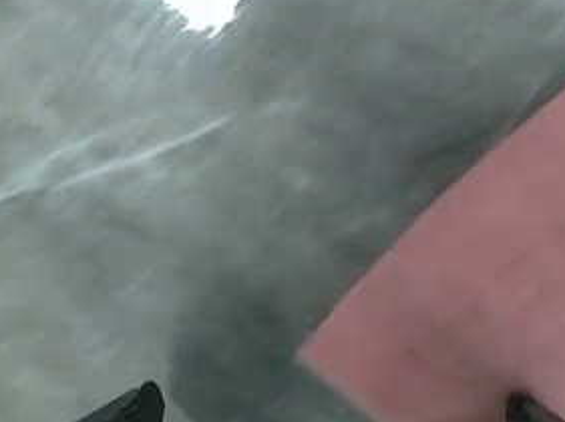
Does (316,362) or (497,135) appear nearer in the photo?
(497,135)

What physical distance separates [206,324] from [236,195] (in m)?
0.027

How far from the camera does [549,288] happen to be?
0.133m

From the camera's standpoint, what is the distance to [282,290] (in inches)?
5.74

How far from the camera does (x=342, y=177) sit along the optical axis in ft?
0.446

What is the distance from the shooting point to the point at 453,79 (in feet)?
0.415

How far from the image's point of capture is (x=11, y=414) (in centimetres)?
17.0

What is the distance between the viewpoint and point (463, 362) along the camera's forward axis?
0.141 meters

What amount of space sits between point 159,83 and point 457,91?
0.049 meters

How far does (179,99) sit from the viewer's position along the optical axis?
13.7 centimetres

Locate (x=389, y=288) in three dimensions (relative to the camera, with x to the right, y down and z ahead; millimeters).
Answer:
(19, 14, 140)

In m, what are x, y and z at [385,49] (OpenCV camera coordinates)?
(0.016, -0.025, 0.127)

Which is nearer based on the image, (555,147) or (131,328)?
(555,147)

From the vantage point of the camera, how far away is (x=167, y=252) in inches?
5.82

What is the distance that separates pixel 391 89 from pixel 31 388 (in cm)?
9.7

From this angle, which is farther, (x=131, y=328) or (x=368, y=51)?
(x=131, y=328)

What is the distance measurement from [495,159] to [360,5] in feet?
0.106

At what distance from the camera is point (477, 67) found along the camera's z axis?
0.125 metres

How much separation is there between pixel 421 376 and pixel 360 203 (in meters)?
0.035

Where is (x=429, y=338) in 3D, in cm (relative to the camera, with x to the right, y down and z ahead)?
(2.7, 2.3, 14.1)

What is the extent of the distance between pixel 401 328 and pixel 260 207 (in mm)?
34
